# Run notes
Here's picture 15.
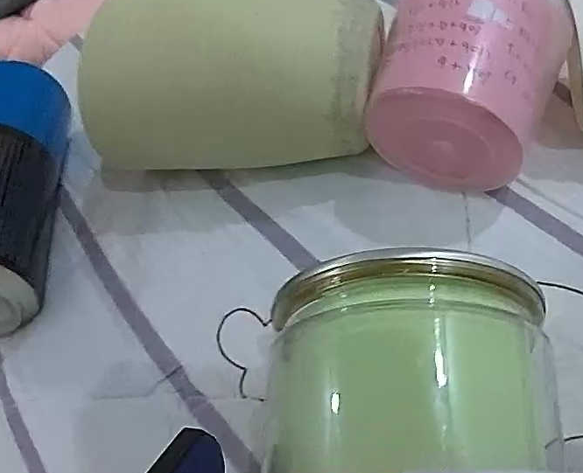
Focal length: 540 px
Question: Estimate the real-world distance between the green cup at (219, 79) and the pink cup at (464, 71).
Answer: 0.080 m

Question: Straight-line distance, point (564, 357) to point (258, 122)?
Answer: 0.125 m

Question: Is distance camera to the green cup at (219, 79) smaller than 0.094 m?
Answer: No

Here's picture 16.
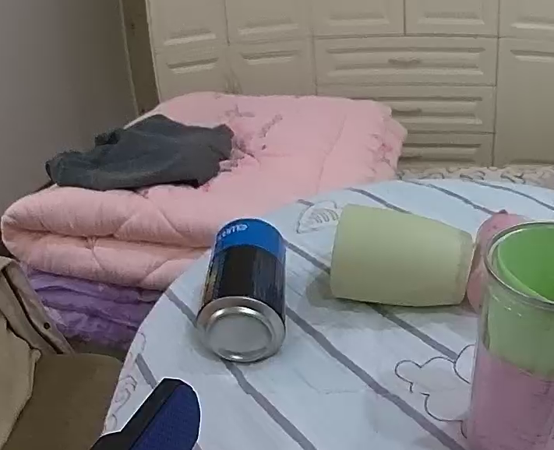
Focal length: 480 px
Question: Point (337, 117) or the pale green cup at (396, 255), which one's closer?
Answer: The pale green cup at (396, 255)

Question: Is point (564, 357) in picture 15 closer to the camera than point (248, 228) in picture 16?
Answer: Yes

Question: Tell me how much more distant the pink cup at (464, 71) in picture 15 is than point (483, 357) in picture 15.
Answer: 0.056 m

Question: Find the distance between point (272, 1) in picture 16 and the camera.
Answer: 1.963 m

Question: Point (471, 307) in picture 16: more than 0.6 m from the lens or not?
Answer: No

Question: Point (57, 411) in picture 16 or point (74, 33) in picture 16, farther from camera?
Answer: Point (74, 33) in picture 16

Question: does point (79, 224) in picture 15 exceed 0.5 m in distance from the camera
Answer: No

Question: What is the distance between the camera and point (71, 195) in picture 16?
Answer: 1.091 m

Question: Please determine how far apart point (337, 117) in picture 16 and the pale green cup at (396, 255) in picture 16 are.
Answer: 1.155 m

